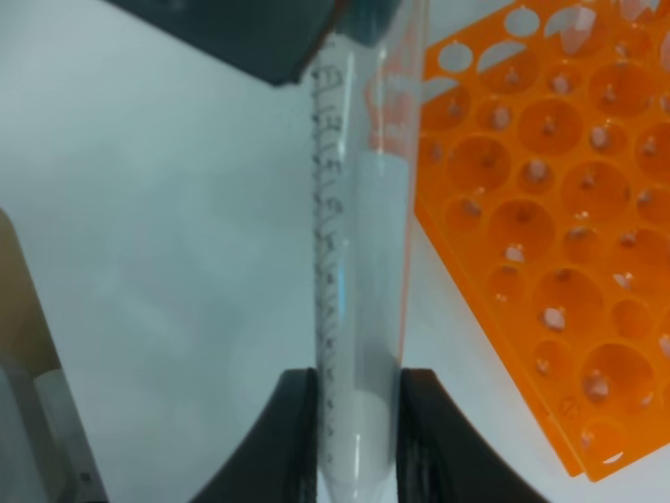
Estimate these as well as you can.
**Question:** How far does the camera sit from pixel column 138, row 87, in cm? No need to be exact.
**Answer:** 40 cm

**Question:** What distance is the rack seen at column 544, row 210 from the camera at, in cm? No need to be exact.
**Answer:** 29 cm

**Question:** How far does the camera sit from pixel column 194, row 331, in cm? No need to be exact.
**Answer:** 35 cm

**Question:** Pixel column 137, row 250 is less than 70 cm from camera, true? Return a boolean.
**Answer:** True

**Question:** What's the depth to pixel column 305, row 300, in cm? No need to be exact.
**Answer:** 35 cm

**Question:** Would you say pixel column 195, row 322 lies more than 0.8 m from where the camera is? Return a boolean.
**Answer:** False

